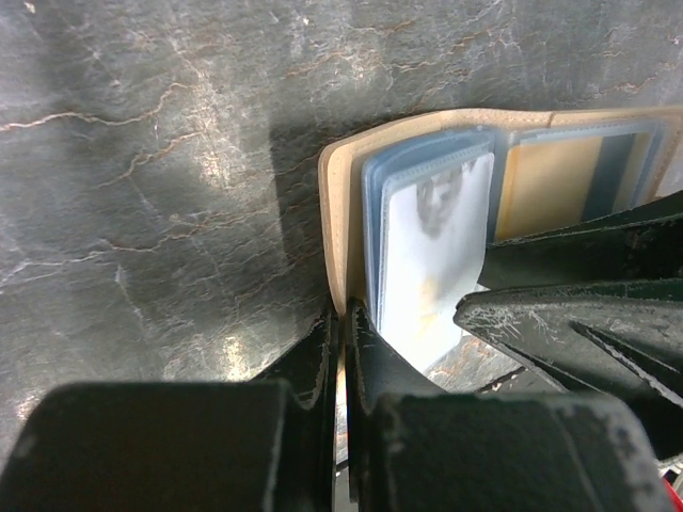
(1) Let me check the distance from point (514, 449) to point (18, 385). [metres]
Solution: 0.122 m
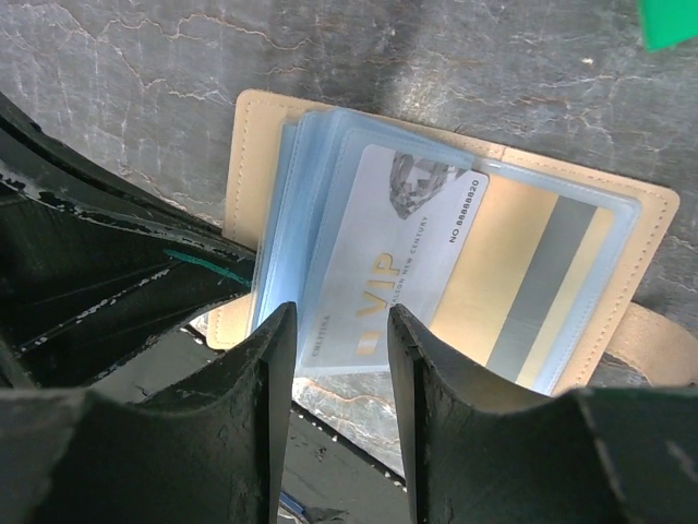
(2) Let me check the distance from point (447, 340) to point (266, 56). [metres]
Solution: 0.147 m
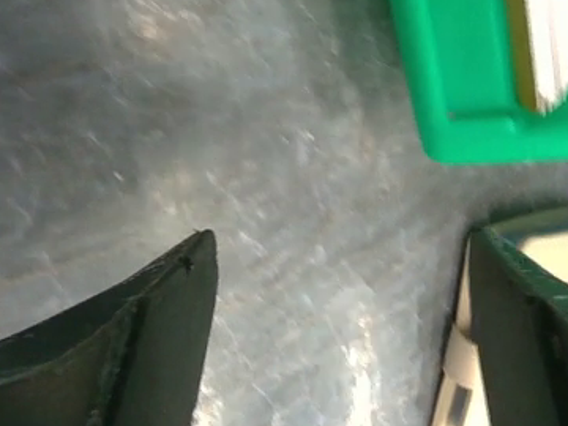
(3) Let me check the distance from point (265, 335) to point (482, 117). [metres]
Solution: 0.102 m
